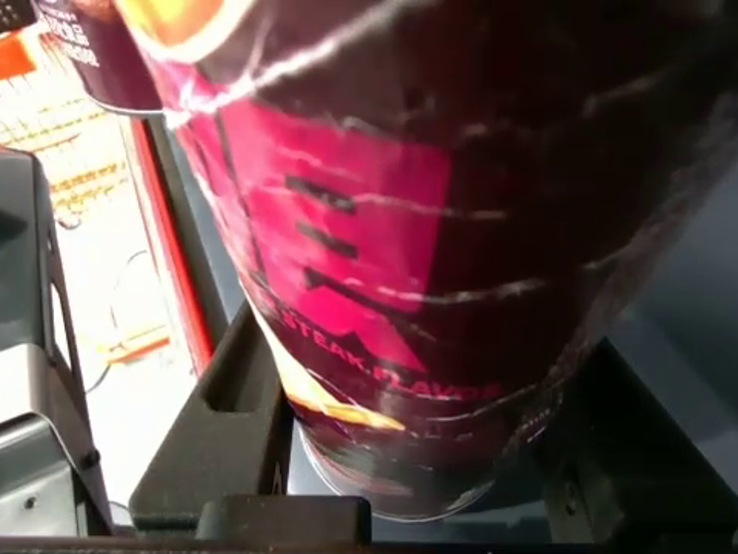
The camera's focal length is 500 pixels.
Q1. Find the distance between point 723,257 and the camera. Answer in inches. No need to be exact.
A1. about 8 in

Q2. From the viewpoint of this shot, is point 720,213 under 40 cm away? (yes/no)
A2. yes

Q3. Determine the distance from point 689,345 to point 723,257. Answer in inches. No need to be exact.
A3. about 2 in

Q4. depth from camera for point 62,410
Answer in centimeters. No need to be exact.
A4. about 30 cm

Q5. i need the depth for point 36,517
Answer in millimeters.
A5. about 273 mm

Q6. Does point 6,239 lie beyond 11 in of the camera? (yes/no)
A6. yes

